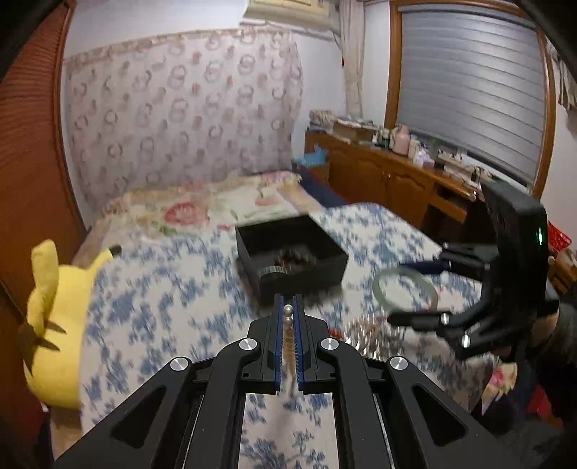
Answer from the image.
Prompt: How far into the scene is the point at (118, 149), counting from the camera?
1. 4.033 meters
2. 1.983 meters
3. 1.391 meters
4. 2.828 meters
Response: 3. 1.391 meters

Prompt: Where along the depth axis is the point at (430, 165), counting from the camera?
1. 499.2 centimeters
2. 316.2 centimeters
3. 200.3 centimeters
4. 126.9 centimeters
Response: 4. 126.9 centimeters

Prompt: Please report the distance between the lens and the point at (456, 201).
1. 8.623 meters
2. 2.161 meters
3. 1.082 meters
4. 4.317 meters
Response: 3. 1.082 meters

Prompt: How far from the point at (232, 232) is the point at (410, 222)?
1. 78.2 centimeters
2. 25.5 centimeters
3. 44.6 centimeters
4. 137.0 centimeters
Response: 4. 137.0 centimeters

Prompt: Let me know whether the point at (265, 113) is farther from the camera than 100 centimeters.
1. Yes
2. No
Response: 1. Yes

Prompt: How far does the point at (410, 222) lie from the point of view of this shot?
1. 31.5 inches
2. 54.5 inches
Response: 2. 54.5 inches

